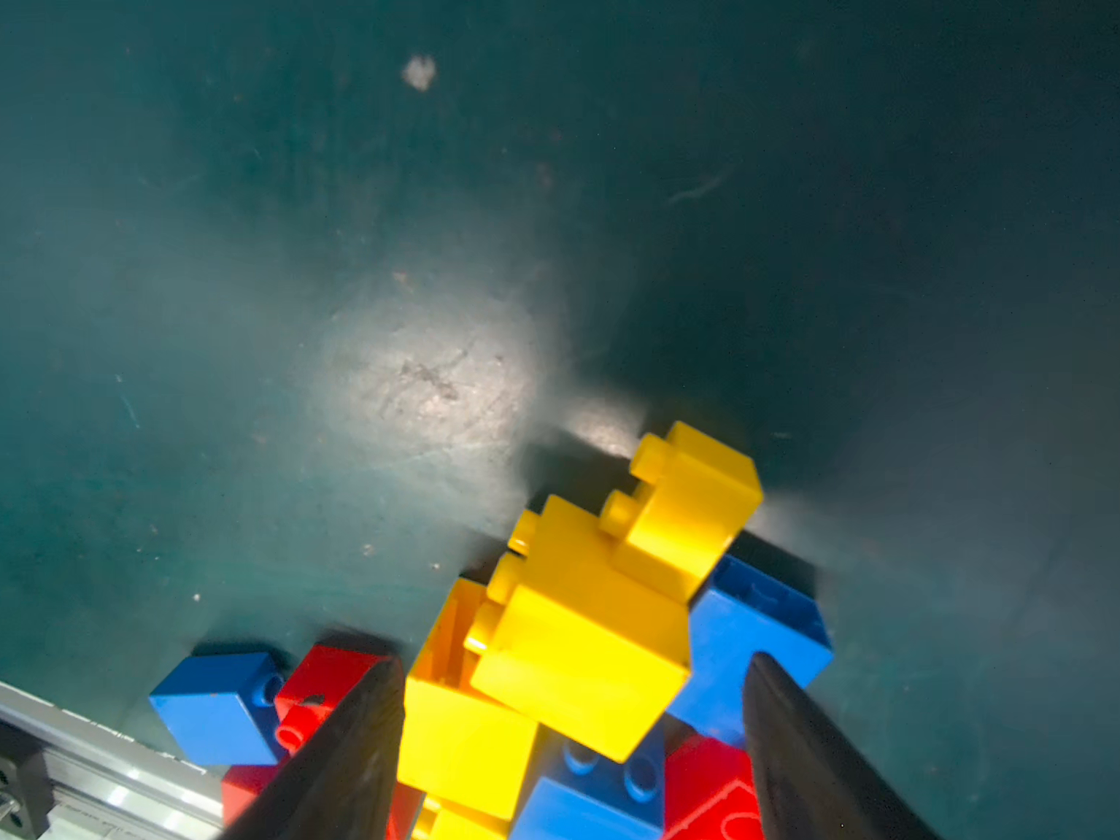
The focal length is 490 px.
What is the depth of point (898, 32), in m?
0.082
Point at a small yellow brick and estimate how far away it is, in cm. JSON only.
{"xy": [692, 508], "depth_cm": 10.4}
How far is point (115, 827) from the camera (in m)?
0.243
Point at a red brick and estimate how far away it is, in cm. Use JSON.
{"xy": [713, 819], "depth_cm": 13.0}
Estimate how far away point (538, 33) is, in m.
0.091
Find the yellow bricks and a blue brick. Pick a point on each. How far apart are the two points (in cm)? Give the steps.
Yellow bricks: at (578, 644), depth ≈ 10.3 cm
Blue brick: at (756, 637), depth ≈ 11.3 cm
Difference in the image plane ≈ 4.1 cm
Depth difference = 11.3 - 10.3 = 1.0 cm
Total distance = √(difference in the image plane² + depth difference²) = √(4.1² + 1.0²) = 4.2 cm
